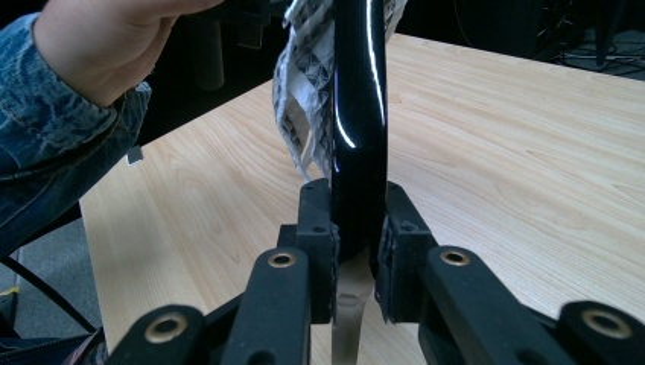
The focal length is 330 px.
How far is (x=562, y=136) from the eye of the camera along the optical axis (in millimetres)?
341

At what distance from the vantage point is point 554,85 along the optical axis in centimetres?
40.7

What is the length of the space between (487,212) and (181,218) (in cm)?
31.5

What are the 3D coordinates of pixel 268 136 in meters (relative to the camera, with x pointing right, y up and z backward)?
(-0.074, 0.064, -0.459)

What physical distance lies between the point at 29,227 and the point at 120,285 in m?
0.093

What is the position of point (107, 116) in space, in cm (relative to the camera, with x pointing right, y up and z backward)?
(-15.6, 4.8, -23.9)

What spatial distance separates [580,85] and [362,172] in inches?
17.74

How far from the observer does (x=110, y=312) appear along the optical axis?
0.976ft

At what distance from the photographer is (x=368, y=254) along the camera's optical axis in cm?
8.8

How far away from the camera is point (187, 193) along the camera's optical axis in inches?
15.78

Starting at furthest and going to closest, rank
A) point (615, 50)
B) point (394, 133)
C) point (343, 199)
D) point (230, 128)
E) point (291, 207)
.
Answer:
point (615, 50) > point (230, 128) > point (394, 133) > point (291, 207) > point (343, 199)

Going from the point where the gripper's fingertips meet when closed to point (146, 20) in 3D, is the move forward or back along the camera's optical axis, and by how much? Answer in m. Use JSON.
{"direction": "forward", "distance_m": 0.074}

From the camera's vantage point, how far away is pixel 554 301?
22.6cm

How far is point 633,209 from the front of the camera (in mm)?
264

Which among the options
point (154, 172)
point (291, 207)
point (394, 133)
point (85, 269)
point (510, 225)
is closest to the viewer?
point (510, 225)

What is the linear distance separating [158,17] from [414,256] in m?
0.195

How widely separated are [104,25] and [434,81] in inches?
16.08

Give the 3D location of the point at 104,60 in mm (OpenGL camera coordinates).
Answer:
(-134, 75, -202)

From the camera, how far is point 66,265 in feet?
4.127

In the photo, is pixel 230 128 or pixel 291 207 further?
pixel 230 128

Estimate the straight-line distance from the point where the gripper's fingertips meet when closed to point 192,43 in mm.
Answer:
199

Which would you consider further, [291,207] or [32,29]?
[291,207]

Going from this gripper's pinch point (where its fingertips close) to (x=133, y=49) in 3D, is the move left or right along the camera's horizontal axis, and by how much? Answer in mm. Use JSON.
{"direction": "left", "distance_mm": 124}

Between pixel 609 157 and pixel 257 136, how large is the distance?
0.394m

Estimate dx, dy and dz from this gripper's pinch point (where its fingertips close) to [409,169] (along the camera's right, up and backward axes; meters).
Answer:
(0.085, 0.020, -0.240)

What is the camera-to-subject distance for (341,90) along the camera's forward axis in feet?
0.265

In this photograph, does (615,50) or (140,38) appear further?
(615,50)
